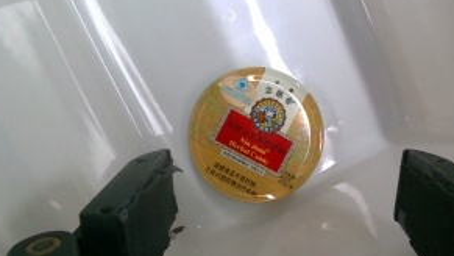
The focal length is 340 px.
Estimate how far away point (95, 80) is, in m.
0.19
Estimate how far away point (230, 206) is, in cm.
20.1
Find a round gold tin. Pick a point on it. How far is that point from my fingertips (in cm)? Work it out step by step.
Where the fingertips would meet: at (285, 172), depth ≈ 11.2 cm
Round gold tin: at (256, 133), depth ≈ 17.4 cm
Forward = object depth - fingertip depth = 17.4 - 11.2 = 6.2 cm
Right of the fingertips ≈ -1.0 cm
Down from the fingertips ≈ -1.6 cm
Straight-line distance = √(forward² + right² + down²) = √(6.2² + (-1.0)² + (-1.6)²) = 6.5 cm
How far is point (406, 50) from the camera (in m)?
0.20
